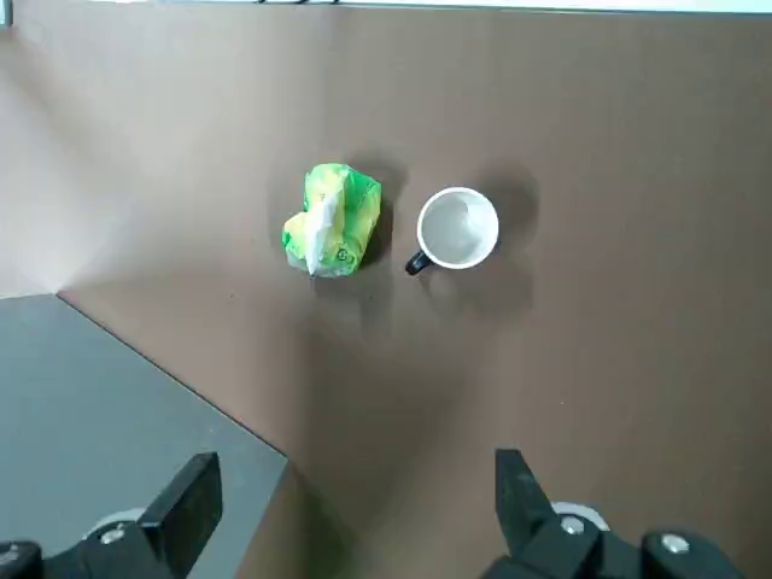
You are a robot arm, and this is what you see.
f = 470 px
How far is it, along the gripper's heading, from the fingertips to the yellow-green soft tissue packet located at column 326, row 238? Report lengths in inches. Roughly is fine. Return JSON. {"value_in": 16}
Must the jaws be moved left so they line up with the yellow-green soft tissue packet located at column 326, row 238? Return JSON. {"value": true}
